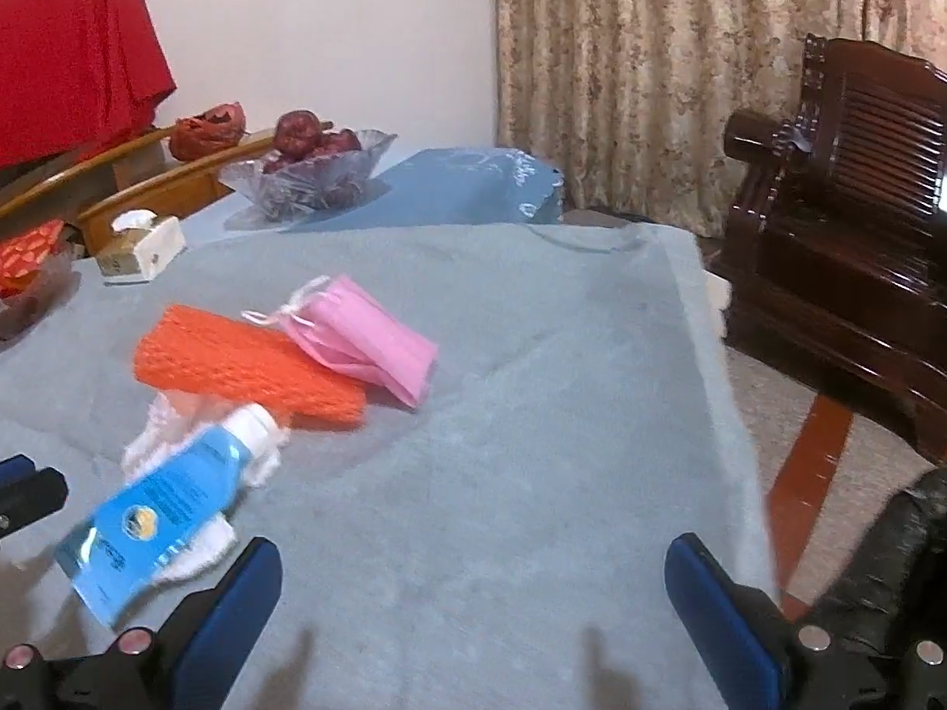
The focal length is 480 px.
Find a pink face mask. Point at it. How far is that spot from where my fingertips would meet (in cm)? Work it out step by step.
Where the fingertips would meet: pixel (477, 534), depth ≈ 12.9 cm
Pink face mask: pixel (364, 335), depth ≈ 25.0 cm
Ahead = object depth - fingertip depth = 25.0 - 12.9 = 12.1 cm
Right of the fingertips ≈ -5.9 cm
Down from the fingertips ≈ -7.2 cm
Total distance = √(ahead² + right² + down²) = √(12.1² + (-5.9)² + (-7.2)²) = 15.3 cm
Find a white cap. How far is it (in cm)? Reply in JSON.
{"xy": [254, 428], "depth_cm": 22.7}
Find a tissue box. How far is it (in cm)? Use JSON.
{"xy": [142, 250], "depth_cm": 47.8}
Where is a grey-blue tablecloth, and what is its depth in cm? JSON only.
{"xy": [512, 456], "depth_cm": 22.9}
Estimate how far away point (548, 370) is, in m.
0.277
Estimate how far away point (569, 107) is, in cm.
196.2
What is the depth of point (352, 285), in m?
0.257
